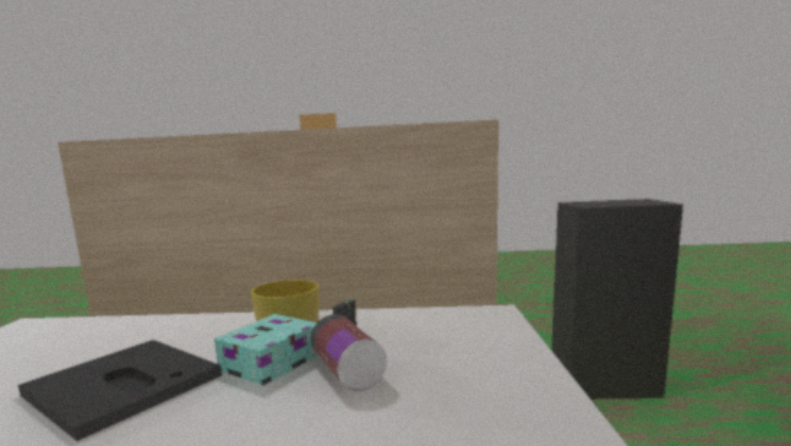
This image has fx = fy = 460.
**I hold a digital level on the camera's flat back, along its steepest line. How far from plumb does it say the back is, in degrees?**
8 degrees

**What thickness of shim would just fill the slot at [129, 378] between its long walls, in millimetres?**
41 mm

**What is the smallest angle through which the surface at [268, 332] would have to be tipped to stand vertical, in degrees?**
90 degrees

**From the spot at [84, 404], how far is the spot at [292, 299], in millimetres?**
320 mm

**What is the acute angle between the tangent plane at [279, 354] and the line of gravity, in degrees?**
0 degrees

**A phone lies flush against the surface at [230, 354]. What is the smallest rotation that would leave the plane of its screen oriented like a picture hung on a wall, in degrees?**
0 degrees

